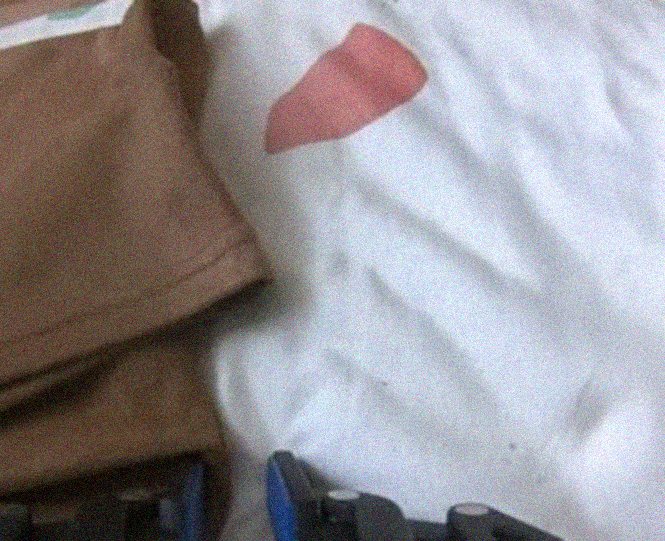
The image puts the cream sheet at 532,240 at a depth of 17.7 cm.
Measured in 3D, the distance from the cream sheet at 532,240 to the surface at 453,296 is 3.3 cm.
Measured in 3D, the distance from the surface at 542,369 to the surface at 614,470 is 3.5 cm.
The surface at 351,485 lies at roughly 14.7 cm from the camera.
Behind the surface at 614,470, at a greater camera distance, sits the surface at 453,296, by 3.8 cm.
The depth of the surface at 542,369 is 15.5 cm.
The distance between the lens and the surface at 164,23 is 25.7 cm.
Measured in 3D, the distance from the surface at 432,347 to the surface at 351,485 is 4.5 cm.
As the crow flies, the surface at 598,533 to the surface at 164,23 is 27.0 cm.
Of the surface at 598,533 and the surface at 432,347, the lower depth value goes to the surface at 598,533.
